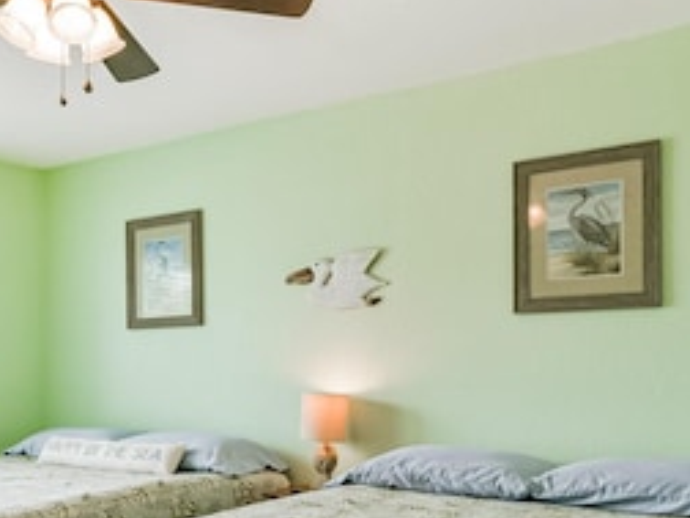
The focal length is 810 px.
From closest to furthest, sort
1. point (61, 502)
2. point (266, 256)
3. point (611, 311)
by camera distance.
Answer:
point (61, 502) → point (611, 311) → point (266, 256)

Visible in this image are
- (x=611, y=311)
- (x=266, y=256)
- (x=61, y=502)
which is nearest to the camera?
(x=61, y=502)

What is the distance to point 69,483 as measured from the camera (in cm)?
300

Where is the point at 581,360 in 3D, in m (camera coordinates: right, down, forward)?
(0.86, 0.40, 3.18)

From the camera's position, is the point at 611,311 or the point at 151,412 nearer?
the point at 611,311

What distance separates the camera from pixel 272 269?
3.88 meters

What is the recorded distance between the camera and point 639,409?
3065 millimetres

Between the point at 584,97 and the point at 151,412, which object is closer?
the point at 584,97

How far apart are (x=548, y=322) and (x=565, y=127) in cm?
73

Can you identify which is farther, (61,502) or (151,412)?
(151,412)

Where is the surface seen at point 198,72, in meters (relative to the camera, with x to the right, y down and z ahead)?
(-0.61, -0.73, 3.31)

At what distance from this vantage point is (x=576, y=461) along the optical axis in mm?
3082

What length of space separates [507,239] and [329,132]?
972mm

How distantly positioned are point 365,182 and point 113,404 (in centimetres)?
185

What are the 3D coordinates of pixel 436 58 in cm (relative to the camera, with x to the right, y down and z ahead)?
(32, -74, 332)

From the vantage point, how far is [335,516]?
240 cm

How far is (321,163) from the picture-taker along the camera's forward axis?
3820mm

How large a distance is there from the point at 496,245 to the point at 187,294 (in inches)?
62.4

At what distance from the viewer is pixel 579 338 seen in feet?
10.5

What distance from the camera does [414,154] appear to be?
3601 mm

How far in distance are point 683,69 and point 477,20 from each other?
2.45 ft

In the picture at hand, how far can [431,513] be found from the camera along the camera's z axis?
2497 millimetres

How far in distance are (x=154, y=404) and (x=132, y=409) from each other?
16 centimetres
